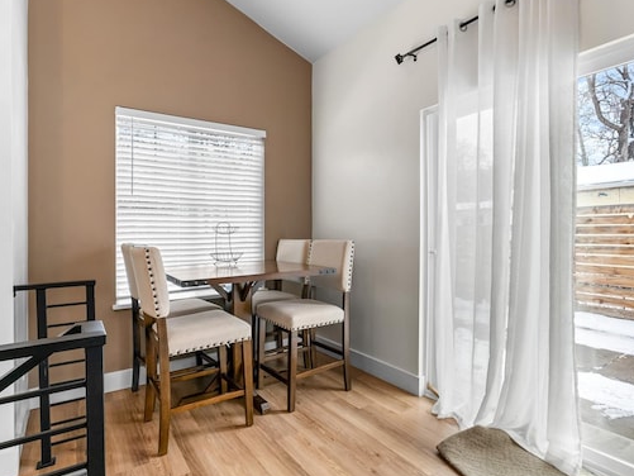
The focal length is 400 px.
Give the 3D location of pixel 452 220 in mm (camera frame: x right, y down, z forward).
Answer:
(789, -100, 2272)

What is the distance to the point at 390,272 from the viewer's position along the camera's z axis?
283 centimetres

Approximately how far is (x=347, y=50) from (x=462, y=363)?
2.53 metres

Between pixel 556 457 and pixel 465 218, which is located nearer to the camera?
pixel 556 457

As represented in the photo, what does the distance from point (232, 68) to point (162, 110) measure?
0.69 meters

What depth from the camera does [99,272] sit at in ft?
9.20

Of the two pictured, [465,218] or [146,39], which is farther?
[146,39]

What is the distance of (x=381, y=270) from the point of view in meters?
2.91

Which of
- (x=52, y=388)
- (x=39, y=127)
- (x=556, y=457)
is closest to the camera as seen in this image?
(x=52, y=388)

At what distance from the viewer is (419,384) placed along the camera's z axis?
2607mm

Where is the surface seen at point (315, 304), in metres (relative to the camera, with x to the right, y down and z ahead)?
(0.00, 0.45, 2.73)

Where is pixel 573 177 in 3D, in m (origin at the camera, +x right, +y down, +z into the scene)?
(1.13, -0.26, 1.69)

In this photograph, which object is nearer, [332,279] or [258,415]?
[258,415]

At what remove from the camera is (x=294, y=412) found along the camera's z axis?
7.98 ft

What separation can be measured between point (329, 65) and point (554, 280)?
2.61 m

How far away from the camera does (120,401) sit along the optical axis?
2640 millimetres

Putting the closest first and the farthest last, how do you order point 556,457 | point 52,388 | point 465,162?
point 52,388 → point 556,457 → point 465,162

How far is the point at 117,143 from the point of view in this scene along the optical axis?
2867 mm

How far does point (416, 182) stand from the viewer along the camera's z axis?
8.56 feet

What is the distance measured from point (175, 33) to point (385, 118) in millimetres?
1704

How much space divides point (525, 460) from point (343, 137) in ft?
8.20

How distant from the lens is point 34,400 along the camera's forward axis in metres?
2.60

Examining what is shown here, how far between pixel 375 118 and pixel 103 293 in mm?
2301
